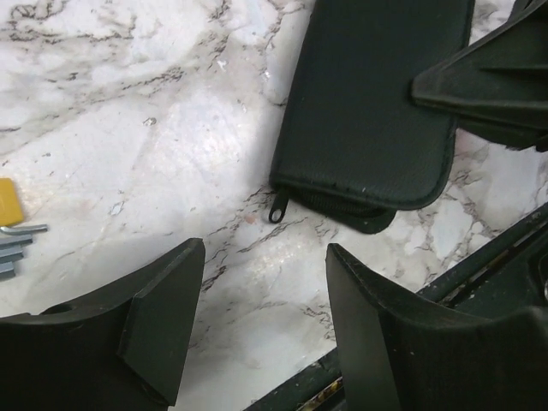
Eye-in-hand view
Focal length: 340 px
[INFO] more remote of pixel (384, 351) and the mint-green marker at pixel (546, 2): not in frame
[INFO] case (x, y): (368, 112)
